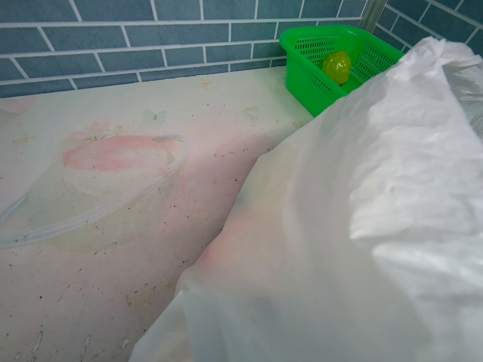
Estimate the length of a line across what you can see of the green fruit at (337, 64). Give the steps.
True size ≈ 6.6 cm
Opposite edges: (327, 55), (349, 75)
Size in the image = √((349 − 327)² + (75 − 55)²) = 30 px
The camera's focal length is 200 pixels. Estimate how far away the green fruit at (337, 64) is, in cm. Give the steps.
Distance = focal length × true size / size in the image = 200 × 6.6 / 30 = 44.0 cm
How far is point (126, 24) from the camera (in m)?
0.38
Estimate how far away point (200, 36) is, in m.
0.45
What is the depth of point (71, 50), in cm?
37.8
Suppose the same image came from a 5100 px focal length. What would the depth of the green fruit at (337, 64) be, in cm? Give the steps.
Distance = focal length × true size / size in the image = 5100 × 6.6 / 30 = 1122.0 cm
